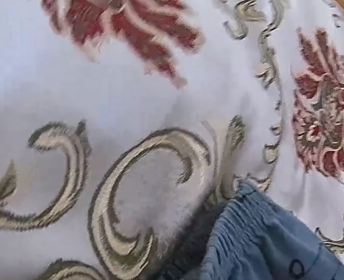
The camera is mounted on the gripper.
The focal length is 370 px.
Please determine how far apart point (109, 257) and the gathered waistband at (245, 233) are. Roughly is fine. 6 centimetres or so.
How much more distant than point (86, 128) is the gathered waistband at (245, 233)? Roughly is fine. The gathered waistband at (245, 233) is farther by 3 centimetres.
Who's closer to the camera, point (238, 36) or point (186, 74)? Point (186, 74) sits closer.
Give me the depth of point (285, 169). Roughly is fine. Its depth is about 28 centimetres.
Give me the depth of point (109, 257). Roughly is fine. Close to 13 centimetres.
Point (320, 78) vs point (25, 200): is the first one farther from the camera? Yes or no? Yes
